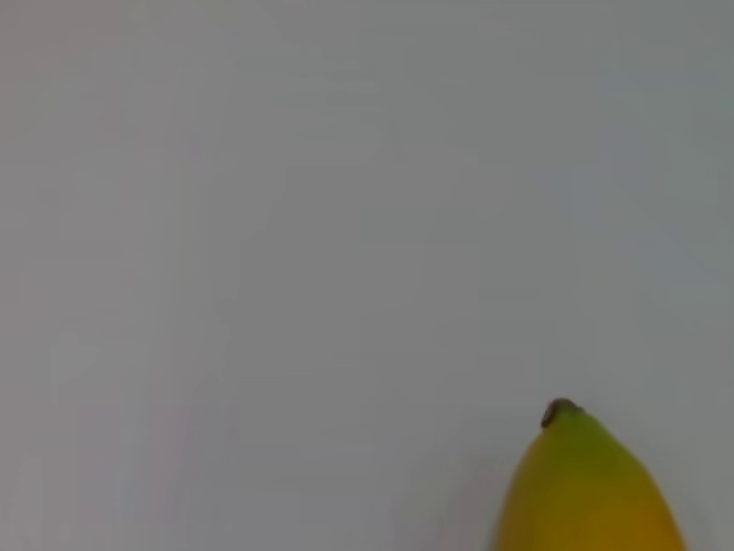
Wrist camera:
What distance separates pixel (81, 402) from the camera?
25.7 centimeters.
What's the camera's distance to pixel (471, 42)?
35.3 centimeters.
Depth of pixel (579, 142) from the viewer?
32.6 centimeters.
